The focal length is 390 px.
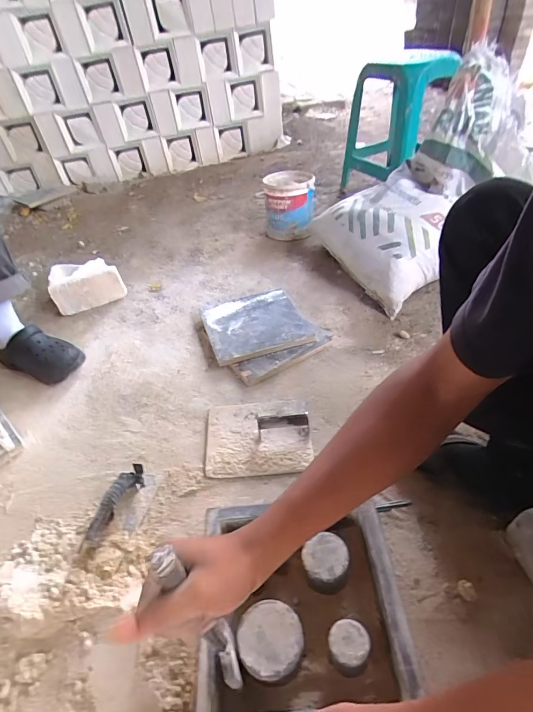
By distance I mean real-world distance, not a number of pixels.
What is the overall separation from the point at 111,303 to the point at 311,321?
599 millimetres

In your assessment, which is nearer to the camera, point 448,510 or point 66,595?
point 66,595

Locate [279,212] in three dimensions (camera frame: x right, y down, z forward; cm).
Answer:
(4.6, -49.9, 134.3)

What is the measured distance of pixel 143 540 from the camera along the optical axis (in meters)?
0.643

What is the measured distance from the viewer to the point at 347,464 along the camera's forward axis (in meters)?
0.357

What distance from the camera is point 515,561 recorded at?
56.9 centimetres

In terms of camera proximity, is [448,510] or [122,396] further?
[122,396]

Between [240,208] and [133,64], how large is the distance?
0.636 m

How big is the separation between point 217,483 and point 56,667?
0.332 meters

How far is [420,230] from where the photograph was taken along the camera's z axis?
3.276 feet

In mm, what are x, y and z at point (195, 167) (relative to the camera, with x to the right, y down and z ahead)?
(-393, -1040, 2137)

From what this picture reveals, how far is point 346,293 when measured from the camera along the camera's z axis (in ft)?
3.616

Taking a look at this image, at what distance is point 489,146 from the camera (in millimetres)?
985

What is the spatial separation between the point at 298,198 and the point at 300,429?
87.7cm

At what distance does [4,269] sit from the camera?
821mm

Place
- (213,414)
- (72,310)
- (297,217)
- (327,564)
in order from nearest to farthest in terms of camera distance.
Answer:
(327,564), (213,414), (72,310), (297,217)

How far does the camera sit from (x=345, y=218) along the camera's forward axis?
3.645ft

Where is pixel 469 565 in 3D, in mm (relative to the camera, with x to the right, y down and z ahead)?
(304, 313, 579)

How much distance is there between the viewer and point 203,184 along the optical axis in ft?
6.312

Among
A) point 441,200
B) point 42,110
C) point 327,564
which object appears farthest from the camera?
point 42,110

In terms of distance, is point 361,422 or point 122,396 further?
point 122,396

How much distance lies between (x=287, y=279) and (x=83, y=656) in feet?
3.218

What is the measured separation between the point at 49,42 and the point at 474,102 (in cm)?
156.3
